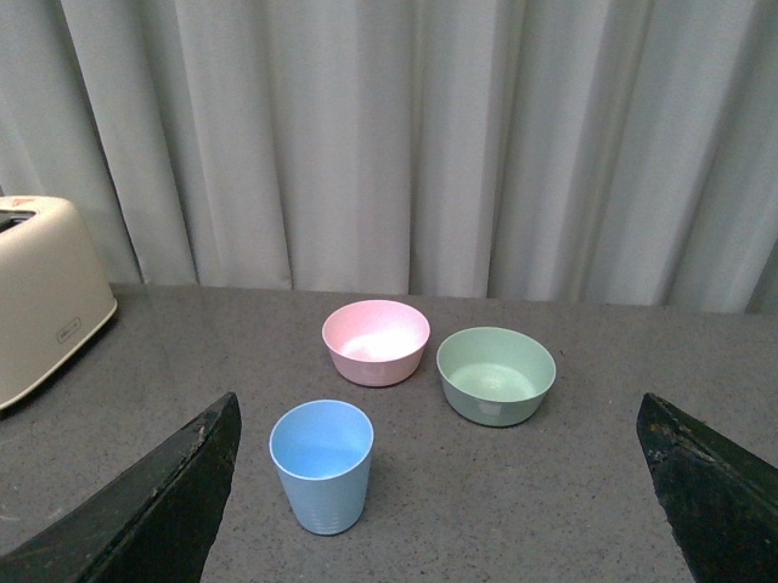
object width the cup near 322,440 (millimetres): 72
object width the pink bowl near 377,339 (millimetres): 114
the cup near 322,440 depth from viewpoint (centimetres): 40.8
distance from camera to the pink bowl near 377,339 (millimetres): 599
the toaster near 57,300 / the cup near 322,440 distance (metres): 0.357
